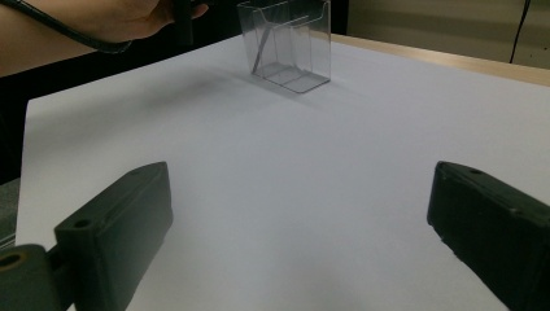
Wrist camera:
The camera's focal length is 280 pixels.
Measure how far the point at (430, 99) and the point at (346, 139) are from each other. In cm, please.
12.0
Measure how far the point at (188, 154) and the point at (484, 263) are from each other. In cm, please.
26.7
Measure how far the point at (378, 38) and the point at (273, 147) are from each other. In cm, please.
155.8
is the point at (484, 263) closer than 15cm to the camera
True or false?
True.
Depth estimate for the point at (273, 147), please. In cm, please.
28.4
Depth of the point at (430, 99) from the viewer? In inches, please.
12.4
